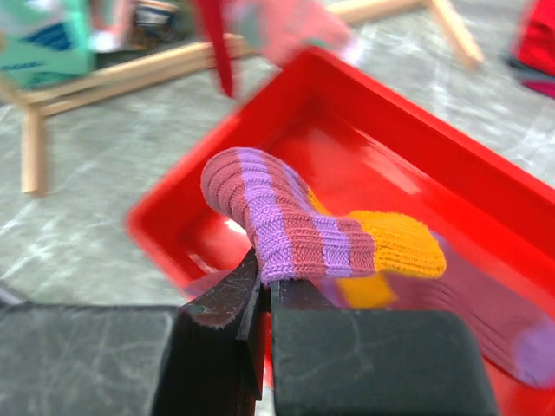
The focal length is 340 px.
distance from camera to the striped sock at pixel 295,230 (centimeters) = 11.3
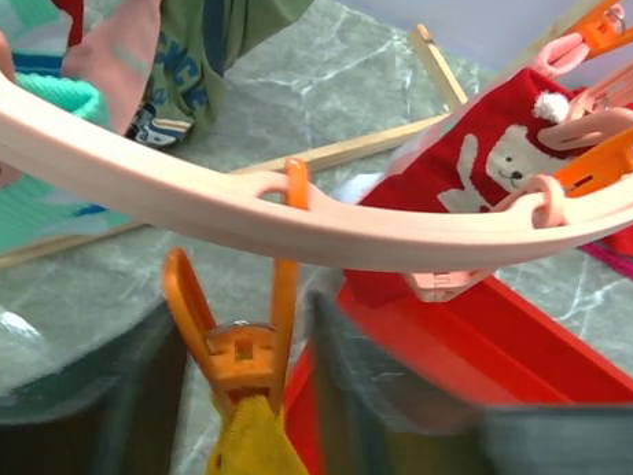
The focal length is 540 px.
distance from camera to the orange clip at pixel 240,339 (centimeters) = 12.6
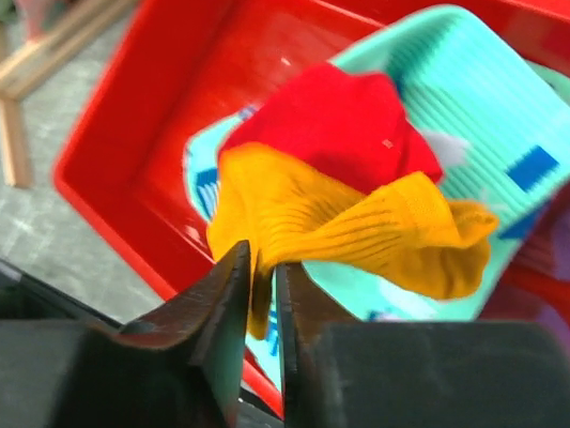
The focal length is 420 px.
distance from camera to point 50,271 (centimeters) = 48.8
